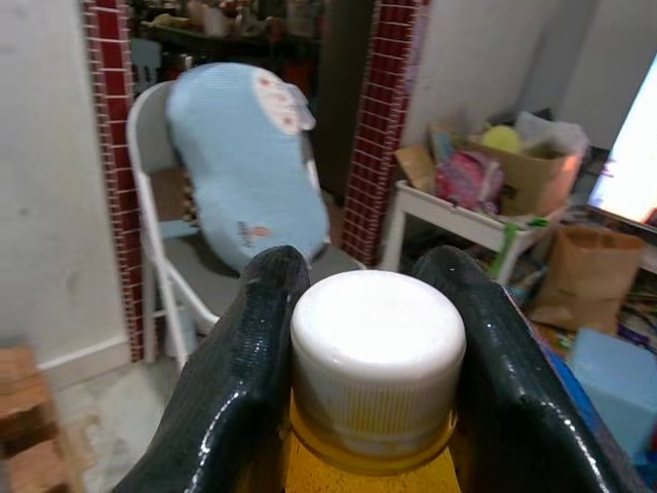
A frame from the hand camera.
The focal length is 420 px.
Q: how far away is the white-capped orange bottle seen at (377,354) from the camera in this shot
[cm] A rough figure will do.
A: It's about 6 centimetres away.
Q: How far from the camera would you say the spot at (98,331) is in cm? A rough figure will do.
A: Roughly 107 centimetres.
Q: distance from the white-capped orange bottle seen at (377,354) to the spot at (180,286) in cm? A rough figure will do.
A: Roughly 83 centimetres.
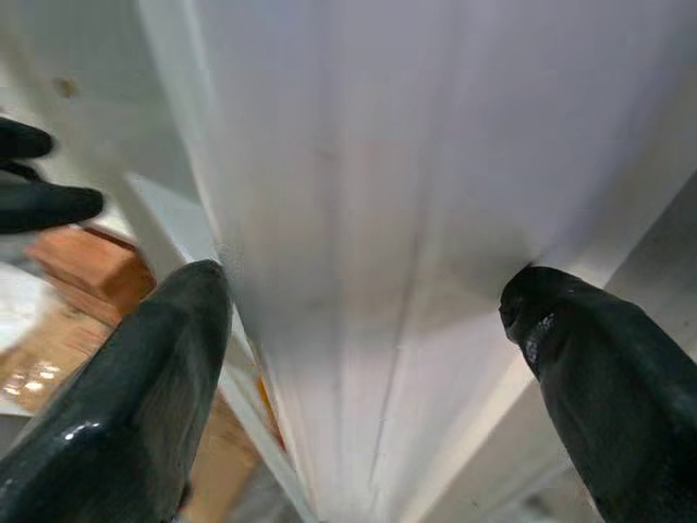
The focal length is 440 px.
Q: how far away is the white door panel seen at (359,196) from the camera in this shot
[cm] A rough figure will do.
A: It's about 7 centimetres away.
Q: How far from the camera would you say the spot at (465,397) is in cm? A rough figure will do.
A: Roughly 14 centimetres.
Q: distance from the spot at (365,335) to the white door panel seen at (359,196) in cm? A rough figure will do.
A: Roughly 4 centimetres.
